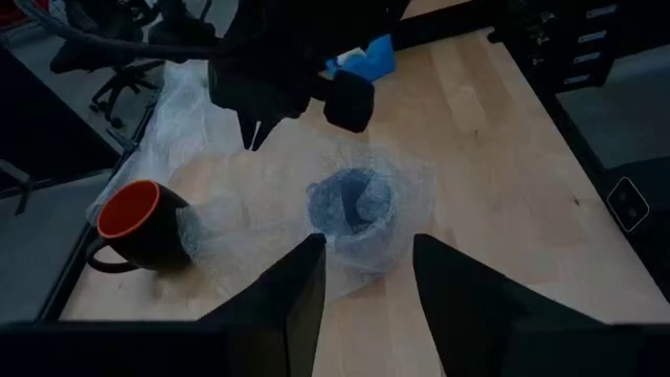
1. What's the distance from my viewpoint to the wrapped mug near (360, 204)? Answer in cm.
approx. 36.2cm
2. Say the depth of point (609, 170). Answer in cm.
approx. 37.4cm
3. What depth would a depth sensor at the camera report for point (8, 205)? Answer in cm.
approx. 208.2cm
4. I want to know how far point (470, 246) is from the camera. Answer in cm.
approx. 37.6cm
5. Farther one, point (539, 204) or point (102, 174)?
point (102, 174)
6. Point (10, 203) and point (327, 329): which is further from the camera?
point (10, 203)
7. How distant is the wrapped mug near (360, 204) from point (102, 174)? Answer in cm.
approx. 214.1cm
